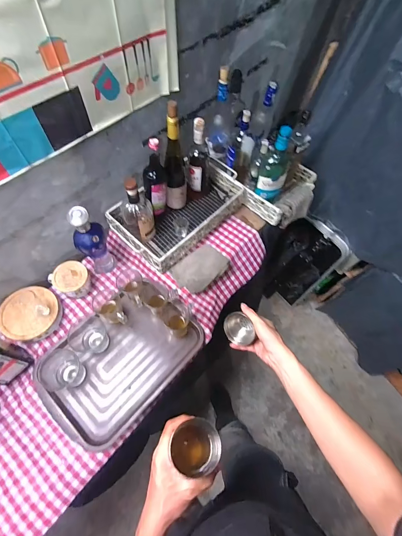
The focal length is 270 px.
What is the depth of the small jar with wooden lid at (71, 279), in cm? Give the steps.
Endpoints: (47, 279), (90, 279)
Real size ≈ 13.2 cm
Size in pixels = 90 - 47 = 43 px
Distance = focal length × real size / size in pixels = 270 × 13.2 / 43 = 82.9 cm
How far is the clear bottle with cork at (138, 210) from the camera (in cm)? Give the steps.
Endpoints: (124, 182), (148, 241)
Real size ≈ 19.1 cm
Size in pixels = √((148 - 124)² + (241 - 182)²) = 64 px
Distance = focal length × real size / size in pixels = 270 × 19.1 / 64 = 80.6 cm
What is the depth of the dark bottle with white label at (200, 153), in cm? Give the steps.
Endpoints: (197, 117), (199, 198)
Real size ≈ 26.5 cm
Size in pixels = √((199 - 197)² + (198 - 117)²) = 81 px
Distance = focal length × real size / size in pixels = 270 × 26.5 / 81 = 88.3 cm
